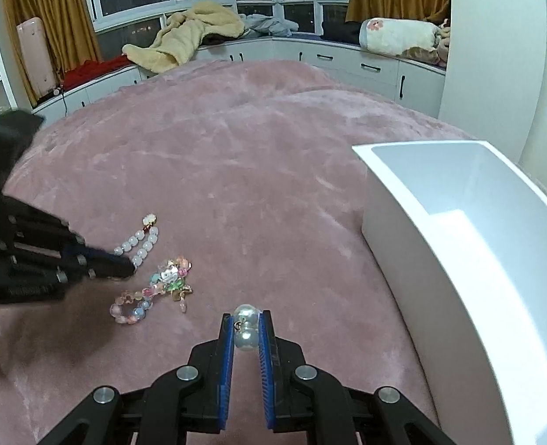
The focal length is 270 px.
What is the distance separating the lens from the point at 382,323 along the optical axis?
0.191 meters

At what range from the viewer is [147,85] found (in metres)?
0.846

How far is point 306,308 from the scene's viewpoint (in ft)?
0.676

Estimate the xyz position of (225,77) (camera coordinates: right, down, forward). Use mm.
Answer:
(-104, -346, 566)

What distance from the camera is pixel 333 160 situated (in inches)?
14.26

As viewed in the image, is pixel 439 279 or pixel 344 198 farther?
pixel 344 198

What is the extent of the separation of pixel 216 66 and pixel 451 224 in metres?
0.905

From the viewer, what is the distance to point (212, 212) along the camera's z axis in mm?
291

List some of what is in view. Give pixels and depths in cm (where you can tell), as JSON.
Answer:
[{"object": "white box", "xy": [480, 259]}, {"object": "pink blanket", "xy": [247, 157], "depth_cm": 36.9}, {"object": "yellow blanket", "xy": [182, 39], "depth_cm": 145.8}]

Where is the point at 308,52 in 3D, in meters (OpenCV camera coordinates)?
(0.271, -1.185, 1.607)

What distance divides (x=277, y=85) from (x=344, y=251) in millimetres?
501

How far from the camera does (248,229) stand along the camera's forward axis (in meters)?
0.272

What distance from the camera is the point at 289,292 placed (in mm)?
218

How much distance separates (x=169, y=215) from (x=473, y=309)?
0.965 ft

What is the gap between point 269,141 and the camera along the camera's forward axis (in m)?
0.400

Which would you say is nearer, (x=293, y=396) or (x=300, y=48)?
(x=293, y=396)

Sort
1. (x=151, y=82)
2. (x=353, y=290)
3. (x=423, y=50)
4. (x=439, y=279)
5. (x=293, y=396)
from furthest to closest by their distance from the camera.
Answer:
(x=423, y=50) → (x=151, y=82) → (x=353, y=290) → (x=439, y=279) → (x=293, y=396)

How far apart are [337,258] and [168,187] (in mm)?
227
